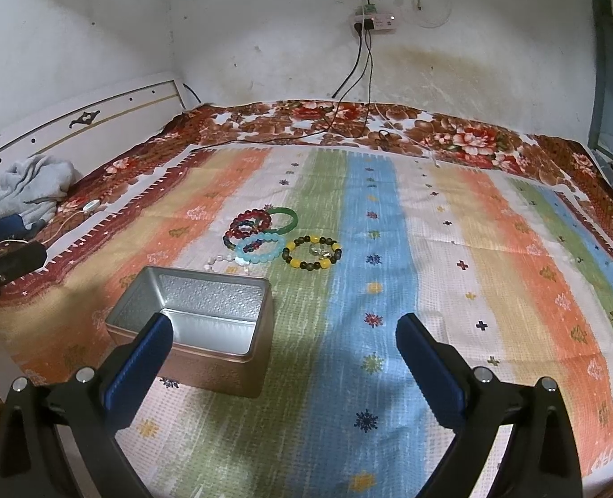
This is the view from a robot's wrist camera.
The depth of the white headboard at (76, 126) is sixty-five centimetres.
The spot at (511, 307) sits thirty centimetres from the camera.
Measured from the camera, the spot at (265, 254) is thirty-nine centimetres away.
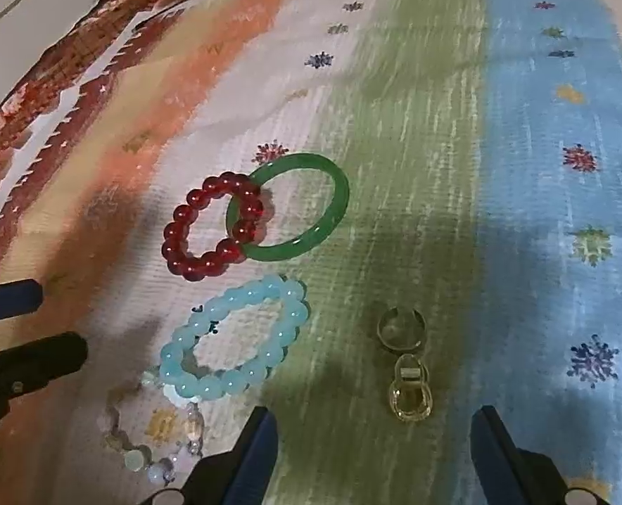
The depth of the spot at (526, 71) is twenty-six centimetres.
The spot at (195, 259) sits twenty-four centimetres from the camera.
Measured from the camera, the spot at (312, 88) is thirty-one centimetres away.
